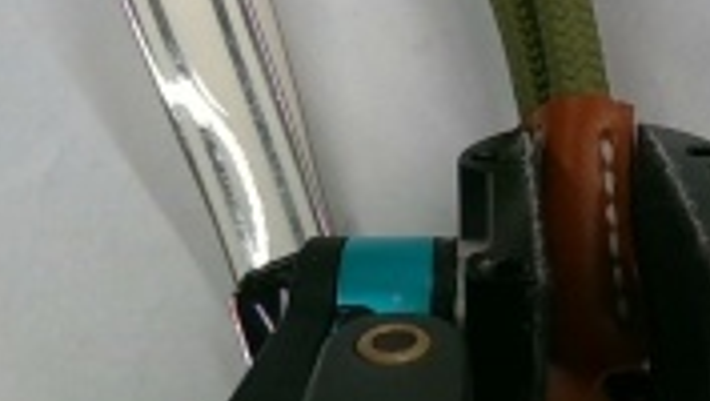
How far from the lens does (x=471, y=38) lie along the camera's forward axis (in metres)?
0.131

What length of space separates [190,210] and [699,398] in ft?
0.268

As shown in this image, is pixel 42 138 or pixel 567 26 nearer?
pixel 567 26

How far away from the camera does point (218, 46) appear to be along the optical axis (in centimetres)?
12.3

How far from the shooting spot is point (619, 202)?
0.296 feet

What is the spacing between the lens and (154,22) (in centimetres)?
12.4

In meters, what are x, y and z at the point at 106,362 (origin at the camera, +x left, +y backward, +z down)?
(0.034, -0.130, 0.023)

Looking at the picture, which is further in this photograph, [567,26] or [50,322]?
[50,322]

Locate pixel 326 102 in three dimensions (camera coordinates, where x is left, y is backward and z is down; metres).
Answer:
(0.004, -0.134, -0.015)

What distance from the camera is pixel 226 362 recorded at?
127mm

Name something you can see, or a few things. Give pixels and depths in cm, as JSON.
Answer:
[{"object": "shiny striped metal strip", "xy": [190, 30], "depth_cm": 12.3}]

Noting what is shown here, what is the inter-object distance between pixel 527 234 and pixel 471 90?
0.176ft

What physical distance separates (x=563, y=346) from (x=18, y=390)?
0.081 metres

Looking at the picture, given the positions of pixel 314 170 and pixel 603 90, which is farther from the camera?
pixel 314 170

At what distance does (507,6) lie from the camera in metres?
0.107

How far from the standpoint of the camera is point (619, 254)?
0.089 metres

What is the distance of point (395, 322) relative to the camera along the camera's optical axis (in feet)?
0.245

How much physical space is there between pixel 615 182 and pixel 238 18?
0.059 m
